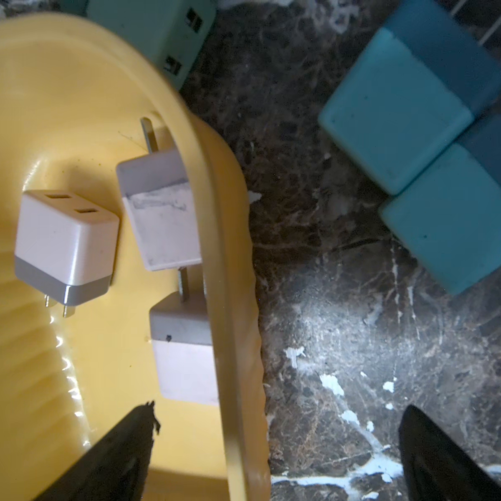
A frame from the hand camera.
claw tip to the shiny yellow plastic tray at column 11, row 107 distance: 151 mm
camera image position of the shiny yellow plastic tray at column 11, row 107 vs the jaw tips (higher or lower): higher
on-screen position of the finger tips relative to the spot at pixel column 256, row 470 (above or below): above
